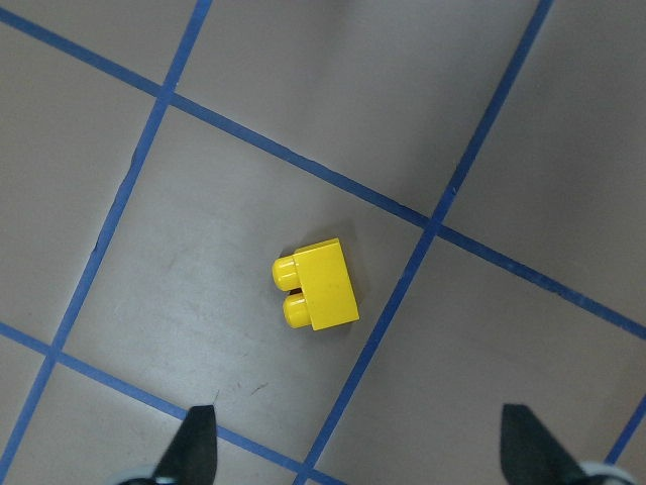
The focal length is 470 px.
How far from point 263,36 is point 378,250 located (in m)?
0.193

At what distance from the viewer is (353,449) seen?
0.413 metres

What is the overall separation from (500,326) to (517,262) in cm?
5.7

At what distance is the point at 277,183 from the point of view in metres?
0.383

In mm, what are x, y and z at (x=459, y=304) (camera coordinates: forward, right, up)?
(398, 114, -51)

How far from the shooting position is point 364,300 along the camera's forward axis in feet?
1.303

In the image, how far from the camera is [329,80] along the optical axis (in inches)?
14.67

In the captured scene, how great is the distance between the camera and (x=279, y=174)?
0.382 m

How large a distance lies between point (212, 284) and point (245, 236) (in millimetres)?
49

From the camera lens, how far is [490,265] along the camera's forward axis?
39.3 cm

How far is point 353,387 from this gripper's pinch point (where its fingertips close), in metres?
0.255

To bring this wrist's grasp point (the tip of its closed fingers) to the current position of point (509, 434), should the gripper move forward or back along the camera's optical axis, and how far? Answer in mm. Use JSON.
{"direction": "back", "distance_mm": 21}

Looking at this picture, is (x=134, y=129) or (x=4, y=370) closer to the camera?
(x=134, y=129)

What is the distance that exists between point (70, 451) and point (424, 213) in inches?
14.59

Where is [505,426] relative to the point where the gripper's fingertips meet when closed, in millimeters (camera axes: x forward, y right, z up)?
(-18, 42, 2)

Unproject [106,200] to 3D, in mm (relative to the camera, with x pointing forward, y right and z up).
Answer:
(383, -179, 36)

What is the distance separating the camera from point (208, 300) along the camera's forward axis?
0.395 meters

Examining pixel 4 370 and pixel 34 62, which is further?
pixel 4 370

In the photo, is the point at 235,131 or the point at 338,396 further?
the point at 338,396

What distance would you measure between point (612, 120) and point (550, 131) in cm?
5.1

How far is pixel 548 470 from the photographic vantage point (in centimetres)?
11.4

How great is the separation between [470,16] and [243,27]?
0.179 meters

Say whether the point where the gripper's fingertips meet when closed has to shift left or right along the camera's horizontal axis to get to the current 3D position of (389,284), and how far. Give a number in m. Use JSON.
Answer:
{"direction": "right", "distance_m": 0.041}

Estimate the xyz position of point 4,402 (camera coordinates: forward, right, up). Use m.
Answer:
(0.404, -0.279, -0.137)

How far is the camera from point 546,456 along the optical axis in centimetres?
11.5
